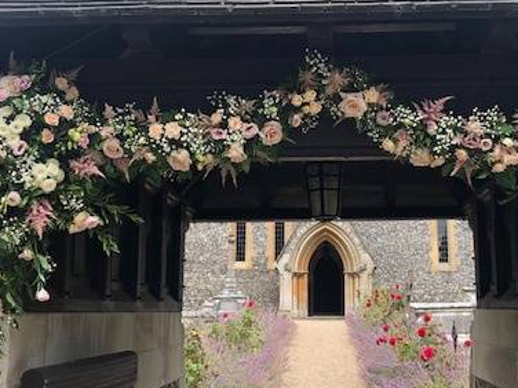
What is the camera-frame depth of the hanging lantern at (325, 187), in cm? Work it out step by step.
Edge pixels: (323, 162), (324, 221)
Real size across the view ≈ 39.1 cm
Size in the image = sqrt((324 - 323)^2 + (221 - 162)^2) = 59 px
Focal length ≈ 720 px
Depth = focal length * real size / size in the image = 720 * 39.1 / 59 = 477.2 cm
